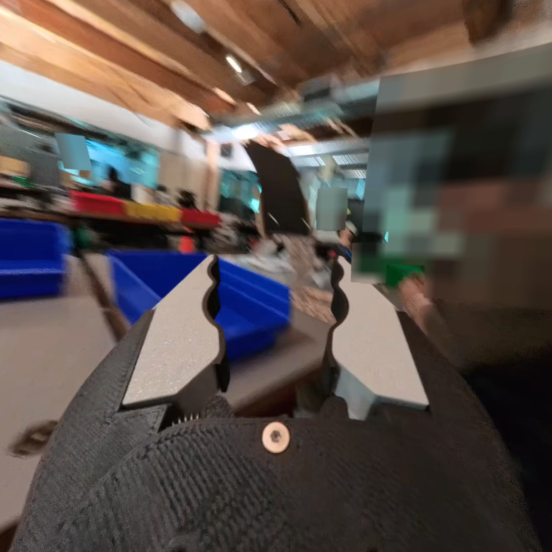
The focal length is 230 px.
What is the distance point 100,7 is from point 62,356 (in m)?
5.011

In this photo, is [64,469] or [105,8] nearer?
[64,469]

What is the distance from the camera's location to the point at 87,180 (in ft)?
9.404

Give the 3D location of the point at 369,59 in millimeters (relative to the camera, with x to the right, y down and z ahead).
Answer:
(1256, -2912, 3109)

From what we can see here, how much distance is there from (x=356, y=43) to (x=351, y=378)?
4185 millimetres

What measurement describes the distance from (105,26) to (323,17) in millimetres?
3713

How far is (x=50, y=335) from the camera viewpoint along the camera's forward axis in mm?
332

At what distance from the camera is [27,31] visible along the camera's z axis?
3905 mm

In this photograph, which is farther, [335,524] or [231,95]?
[231,95]

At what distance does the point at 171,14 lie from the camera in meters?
3.280

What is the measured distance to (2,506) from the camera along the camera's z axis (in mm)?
155

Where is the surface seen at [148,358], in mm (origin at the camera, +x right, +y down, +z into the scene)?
(-39, 25, 71)

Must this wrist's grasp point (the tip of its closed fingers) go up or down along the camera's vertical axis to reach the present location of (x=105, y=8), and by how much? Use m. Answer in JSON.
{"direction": "up", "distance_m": 3.548}

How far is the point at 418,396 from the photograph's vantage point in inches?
2.41

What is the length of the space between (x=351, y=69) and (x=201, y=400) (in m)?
4.944

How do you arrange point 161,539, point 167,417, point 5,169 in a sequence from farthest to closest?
point 5,169
point 167,417
point 161,539

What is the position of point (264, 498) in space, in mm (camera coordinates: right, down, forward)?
(-2, 40, 42)

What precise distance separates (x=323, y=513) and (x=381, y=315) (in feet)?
0.204

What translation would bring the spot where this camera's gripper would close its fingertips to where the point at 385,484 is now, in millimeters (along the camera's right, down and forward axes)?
(20, 53, -109)

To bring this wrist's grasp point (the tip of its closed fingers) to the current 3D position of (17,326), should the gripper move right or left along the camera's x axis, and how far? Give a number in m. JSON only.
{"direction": "left", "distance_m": 0.379}

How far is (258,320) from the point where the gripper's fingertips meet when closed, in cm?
32.7

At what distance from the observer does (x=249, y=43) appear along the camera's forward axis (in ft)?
10.583

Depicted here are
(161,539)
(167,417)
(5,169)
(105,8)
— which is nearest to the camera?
(161,539)

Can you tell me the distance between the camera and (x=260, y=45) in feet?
10.943

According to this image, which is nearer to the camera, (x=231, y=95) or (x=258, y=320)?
(x=258, y=320)

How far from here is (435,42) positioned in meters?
2.787

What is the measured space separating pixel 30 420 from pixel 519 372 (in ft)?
2.052
